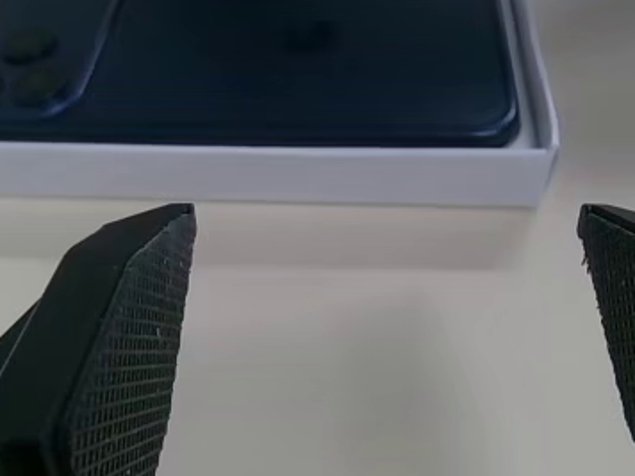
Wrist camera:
Okay, how far behind the spot at x=157, y=443 does the spot at x=364, y=373 sit? 0.064 m
Okay, how far behind the spot at x=603, y=300 does the spot at x=177, y=134 sit? 0.080 m
What's the depth of the spot at x=150, y=344 in this frame? 0.082 m
What's the camera's distance to the spot at x=493, y=262? 0.167 m
is the spot at x=455, y=150 further away than 0.4 m from cam no
